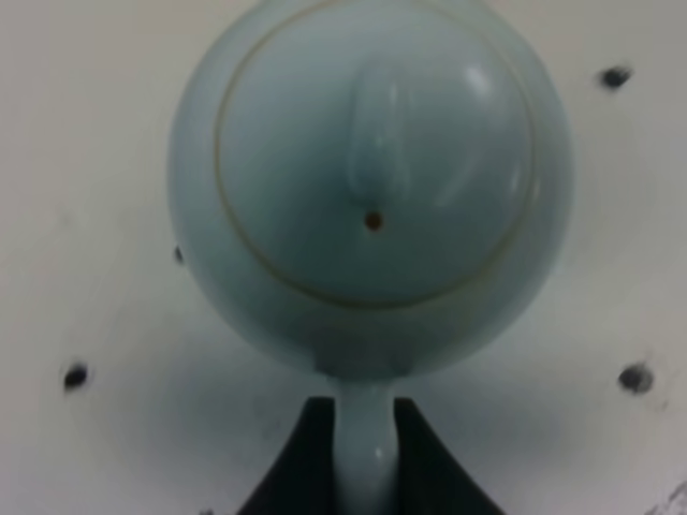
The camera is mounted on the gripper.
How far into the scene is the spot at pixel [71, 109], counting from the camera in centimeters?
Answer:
Around 27.8 centimeters.
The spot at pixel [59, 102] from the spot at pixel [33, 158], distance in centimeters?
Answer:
Around 2.6 centimeters.
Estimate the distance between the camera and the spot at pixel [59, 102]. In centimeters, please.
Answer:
Around 28.0 centimeters.
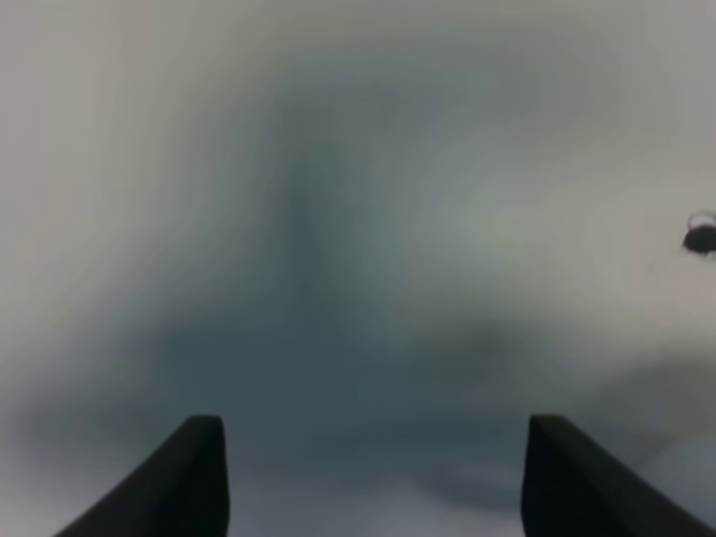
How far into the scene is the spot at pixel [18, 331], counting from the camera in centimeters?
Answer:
Around 18.2 centimeters.
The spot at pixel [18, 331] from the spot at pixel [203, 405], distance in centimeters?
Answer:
Around 5.2 centimeters.
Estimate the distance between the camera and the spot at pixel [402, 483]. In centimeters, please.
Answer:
Around 18.2 centimeters.
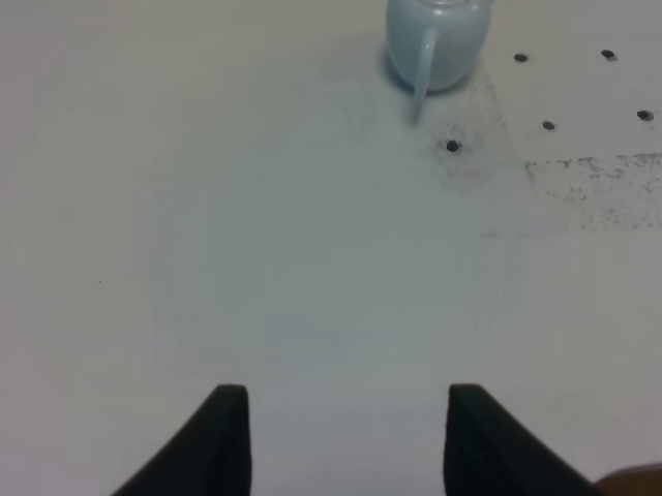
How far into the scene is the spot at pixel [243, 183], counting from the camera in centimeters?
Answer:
Around 39.8 centimeters.
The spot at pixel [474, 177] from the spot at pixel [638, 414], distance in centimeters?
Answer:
Around 16.6 centimeters.
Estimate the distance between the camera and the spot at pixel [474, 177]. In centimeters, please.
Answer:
Around 40.0 centimeters.
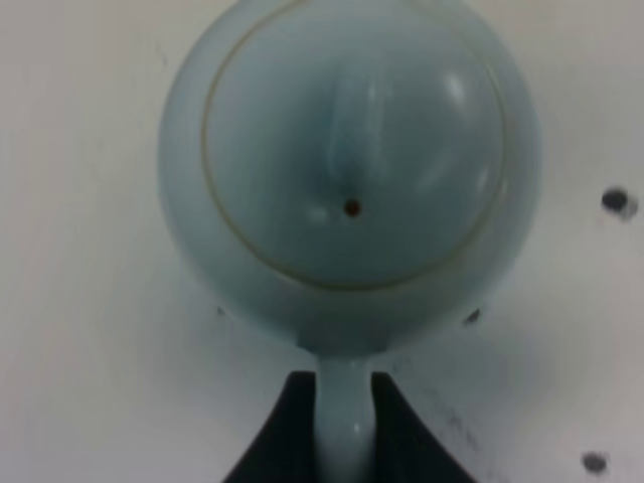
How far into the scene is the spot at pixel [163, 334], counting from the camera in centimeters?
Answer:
Around 27.1 centimeters.
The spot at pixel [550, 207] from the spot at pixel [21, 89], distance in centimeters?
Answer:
Around 26.0 centimeters.
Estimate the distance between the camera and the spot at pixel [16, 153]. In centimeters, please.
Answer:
Around 30.9 centimeters.
